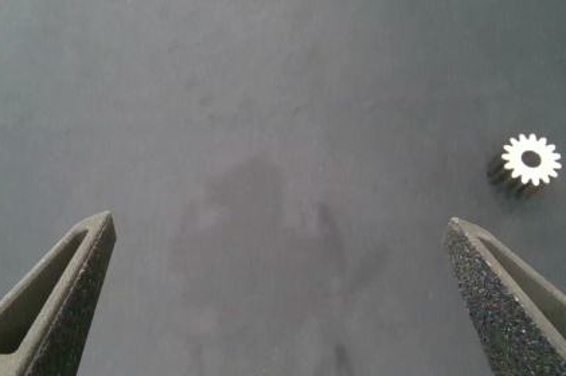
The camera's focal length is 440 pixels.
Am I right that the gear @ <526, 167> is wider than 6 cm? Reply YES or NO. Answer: NO.
